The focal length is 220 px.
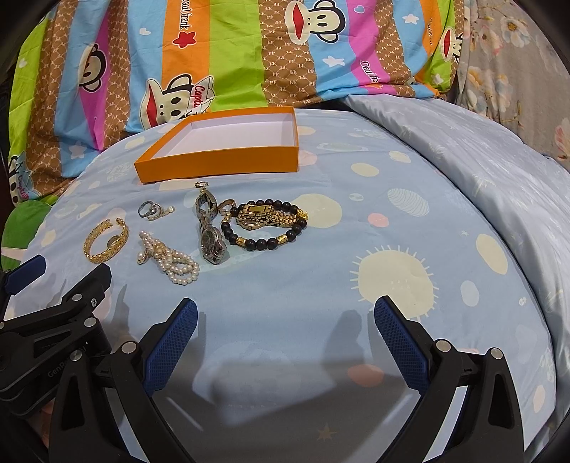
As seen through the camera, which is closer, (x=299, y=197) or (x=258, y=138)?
(x=299, y=197)

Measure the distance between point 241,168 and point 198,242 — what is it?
105mm

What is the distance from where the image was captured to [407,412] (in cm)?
8.3

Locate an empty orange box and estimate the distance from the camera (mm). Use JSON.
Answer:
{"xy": [217, 164], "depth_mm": 230}

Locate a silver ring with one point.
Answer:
(148,209)

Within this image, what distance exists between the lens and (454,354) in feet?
0.182

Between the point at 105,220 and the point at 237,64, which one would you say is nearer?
the point at 105,220

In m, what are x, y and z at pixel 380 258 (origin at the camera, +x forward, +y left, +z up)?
(0.158, -0.072, -0.014)

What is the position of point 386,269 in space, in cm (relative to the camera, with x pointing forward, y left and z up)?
(15.2, -7.5, -2.2)

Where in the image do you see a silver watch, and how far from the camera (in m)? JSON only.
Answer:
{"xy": [211, 234], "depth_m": 0.155}

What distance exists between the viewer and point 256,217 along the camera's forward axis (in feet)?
0.588

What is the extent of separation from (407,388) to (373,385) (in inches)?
0.88

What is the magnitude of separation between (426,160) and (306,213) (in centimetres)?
25.3

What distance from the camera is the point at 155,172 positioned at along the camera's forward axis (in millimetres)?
232

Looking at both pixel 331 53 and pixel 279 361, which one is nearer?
pixel 279 361

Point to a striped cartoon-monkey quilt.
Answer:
[213,53]

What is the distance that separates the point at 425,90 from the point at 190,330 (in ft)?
3.149

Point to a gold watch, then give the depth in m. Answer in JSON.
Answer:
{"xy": [265, 213], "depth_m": 0.177}

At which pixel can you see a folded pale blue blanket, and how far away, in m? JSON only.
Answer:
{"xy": [463, 150], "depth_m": 0.269}

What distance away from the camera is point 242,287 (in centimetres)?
14.4

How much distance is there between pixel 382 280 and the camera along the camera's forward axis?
0.145 meters

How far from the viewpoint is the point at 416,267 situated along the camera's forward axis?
151 mm

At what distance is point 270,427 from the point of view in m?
0.084
